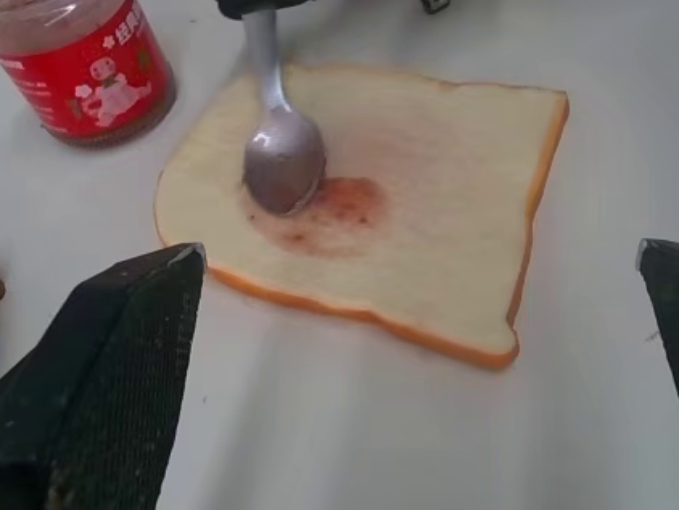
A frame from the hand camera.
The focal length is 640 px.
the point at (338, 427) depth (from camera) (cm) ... 17.9
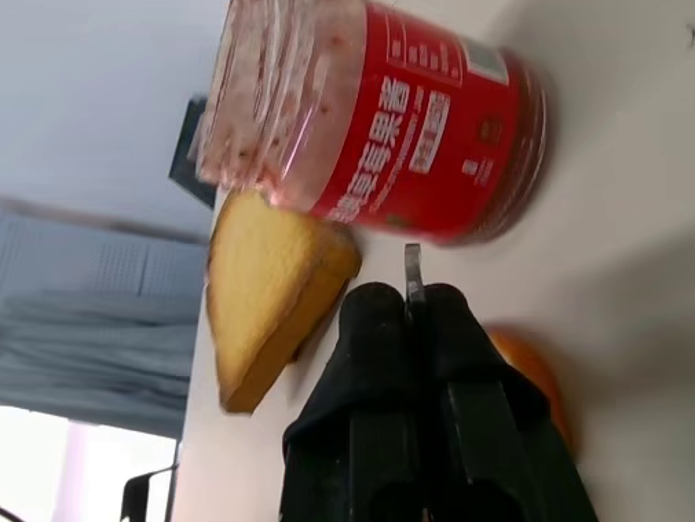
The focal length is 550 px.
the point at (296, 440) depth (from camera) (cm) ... 6.7
